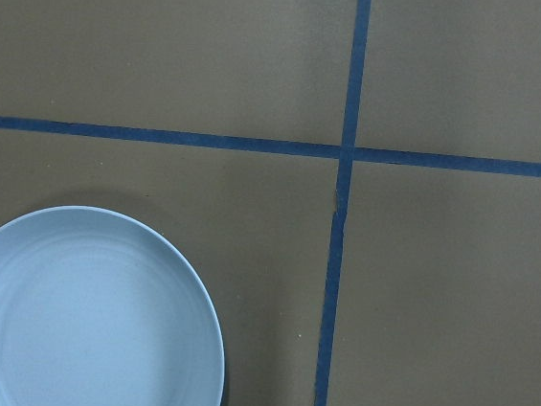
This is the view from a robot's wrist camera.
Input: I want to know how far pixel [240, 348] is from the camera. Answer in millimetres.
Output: approximately 340 millimetres
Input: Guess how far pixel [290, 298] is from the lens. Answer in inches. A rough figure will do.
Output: approximately 13 inches
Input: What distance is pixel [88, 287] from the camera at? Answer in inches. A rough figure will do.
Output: approximately 14 inches
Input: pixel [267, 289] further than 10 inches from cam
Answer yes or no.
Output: yes
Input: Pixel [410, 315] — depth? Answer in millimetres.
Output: approximately 329 millimetres
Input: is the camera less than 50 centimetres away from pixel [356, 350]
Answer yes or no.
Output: yes
